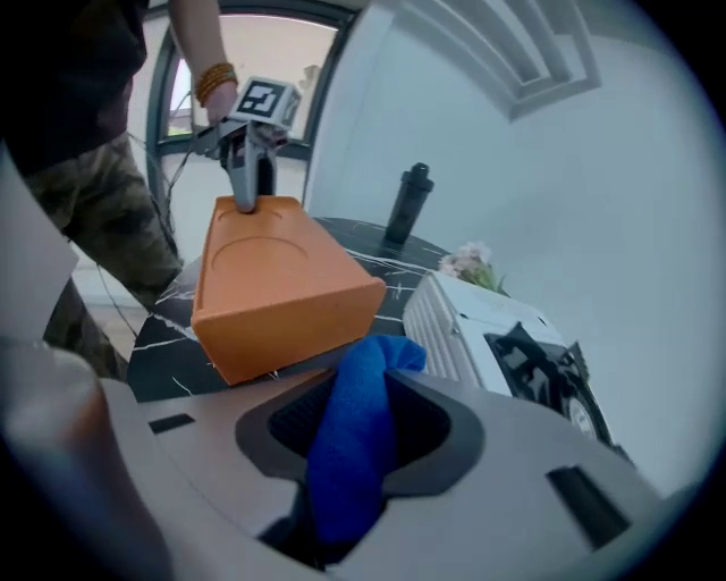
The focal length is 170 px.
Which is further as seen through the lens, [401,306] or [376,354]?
[401,306]

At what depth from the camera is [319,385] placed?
78mm

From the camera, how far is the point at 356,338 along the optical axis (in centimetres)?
18.0

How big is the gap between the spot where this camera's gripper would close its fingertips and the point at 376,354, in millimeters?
18

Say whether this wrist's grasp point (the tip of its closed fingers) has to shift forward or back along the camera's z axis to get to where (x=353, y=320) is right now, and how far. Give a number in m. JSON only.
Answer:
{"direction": "forward", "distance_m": 0.046}

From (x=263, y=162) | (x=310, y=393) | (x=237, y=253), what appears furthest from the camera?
(x=263, y=162)

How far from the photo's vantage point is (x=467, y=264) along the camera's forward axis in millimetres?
314

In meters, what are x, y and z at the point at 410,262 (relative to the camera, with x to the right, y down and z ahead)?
(0.111, -0.059, 0.392)

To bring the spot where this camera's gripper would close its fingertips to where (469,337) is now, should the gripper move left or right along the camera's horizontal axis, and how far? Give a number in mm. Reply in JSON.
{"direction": "right", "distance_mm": 86}

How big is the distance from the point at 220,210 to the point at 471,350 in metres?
0.319

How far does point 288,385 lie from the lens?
2.74 inches

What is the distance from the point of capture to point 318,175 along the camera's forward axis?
620mm

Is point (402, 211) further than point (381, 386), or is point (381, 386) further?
point (402, 211)

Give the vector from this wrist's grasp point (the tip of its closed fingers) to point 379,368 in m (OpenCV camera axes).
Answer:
(0.017, -0.003, -0.005)

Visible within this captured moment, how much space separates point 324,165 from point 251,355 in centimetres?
74.0

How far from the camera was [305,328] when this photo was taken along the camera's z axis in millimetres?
121

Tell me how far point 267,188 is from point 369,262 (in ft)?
0.754

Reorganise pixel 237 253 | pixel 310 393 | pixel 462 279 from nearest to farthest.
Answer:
1. pixel 310 393
2. pixel 237 253
3. pixel 462 279

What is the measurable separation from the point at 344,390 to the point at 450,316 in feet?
0.345

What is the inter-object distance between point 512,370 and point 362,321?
0.134 m

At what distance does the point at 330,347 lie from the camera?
15.9cm

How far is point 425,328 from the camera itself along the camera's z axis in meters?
0.164

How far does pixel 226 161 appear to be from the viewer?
0.187 m

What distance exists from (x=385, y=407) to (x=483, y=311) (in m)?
0.133

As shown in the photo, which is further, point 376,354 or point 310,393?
point 376,354

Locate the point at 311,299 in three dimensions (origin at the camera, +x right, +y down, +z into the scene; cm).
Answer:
(-3.3, 0.7, 10.8)

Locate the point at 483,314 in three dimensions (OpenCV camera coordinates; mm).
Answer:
(115, 26, 142)
